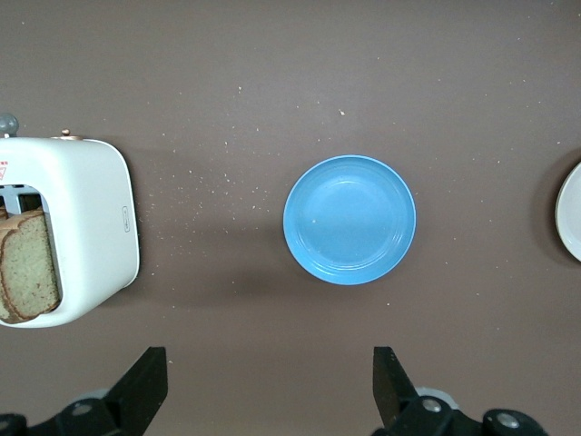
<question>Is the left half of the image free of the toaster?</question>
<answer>no</answer>
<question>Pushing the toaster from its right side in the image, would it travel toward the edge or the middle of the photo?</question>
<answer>the edge</answer>
